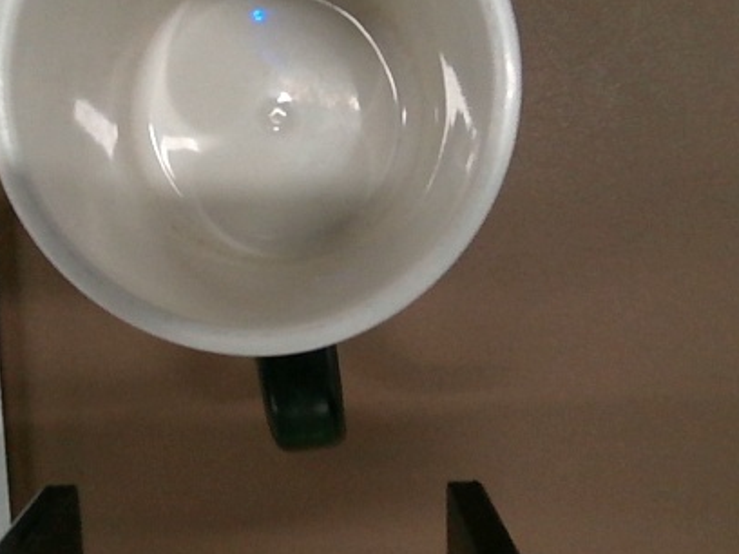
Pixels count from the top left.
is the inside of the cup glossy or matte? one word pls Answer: Glossy
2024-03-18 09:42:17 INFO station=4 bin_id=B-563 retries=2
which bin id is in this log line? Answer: The bin id is B-563.
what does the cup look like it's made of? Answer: It looks like glazed ceramic.
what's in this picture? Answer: A top-down view of an empty cup with a white interior and a dark handle on a brown surface, with two dark gripper tips at the bottom edge.
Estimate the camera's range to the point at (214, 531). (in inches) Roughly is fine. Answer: 9 in
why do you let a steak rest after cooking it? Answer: Resting lets the juices settle so less runs out when you cut it.
